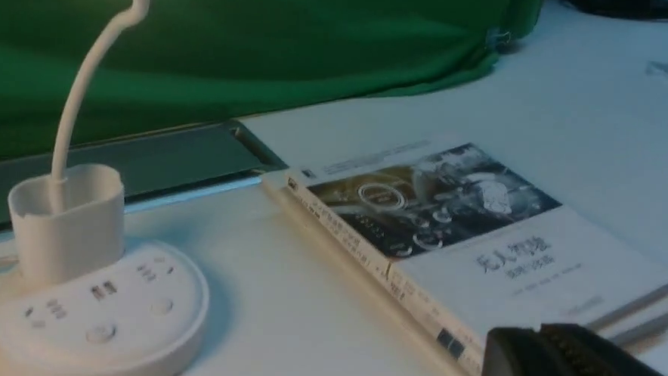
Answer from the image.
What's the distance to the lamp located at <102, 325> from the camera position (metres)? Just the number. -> 0.39
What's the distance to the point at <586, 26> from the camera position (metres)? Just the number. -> 0.97
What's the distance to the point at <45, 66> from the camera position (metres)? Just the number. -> 0.57
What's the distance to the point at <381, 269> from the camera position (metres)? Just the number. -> 0.47
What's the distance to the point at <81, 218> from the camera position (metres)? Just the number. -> 0.40
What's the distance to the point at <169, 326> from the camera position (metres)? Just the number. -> 0.40
